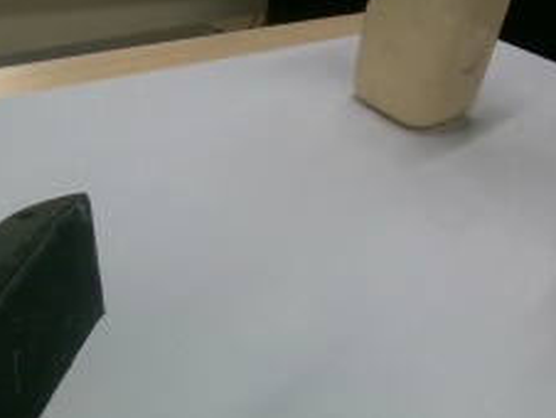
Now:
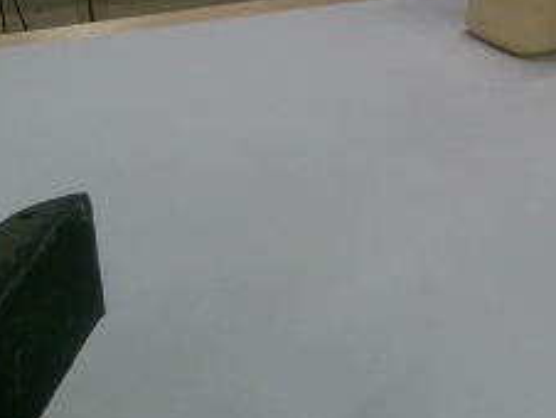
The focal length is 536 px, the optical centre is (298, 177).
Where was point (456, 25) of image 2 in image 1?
[345, 88]
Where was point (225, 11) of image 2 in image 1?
[87, 63]
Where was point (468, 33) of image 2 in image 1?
[358, 98]
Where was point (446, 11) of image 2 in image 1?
[336, 69]
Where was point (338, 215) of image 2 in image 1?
[189, 395]
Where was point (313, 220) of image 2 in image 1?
[157, 407]
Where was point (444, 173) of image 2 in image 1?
[323, 310]
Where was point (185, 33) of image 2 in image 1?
[28, 104]
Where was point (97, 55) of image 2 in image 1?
out of view
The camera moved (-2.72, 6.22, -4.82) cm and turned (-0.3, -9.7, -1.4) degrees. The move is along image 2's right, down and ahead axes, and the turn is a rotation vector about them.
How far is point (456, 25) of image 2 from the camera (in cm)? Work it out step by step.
In image 1: (345, 88)
Lens distortion: small
With the camera's turn undone = (345, 88) rotated by (0.3, 9.7, 1.4) degrees = (441, 85)
Disparity in y = 85 - 25 = 60 px
Pixels from centre = 85 - 177 = -92 px
Depth = (focal length · move down - pixels from centre · move ahead) / disparity = (536 · 6.22 - (-92) · (-4.82)) / 60 = (3333.92 - 443.44) / 60 = 2890.48 / 60 = 48.2 cm
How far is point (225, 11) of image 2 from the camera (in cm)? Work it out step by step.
In image 1: (87, 63)
Lens distortion: small
With the camera's turn undone = (87, 63) rotated by (0.3, 9.7, 1.4) degrees = (189, 62)
Disparity in y = 62 - 11 = 51 px
Pixels from centre = 62 - 177 = -115 px
Depth = (focal length · move down - pixels from centre · move ahead) / disparity = (536 · 6.22 - (-115) · (-4.82)) / 51 = (3333.92 - 554.3) / 51 = 2779.62 / 51 = 54.5 cm
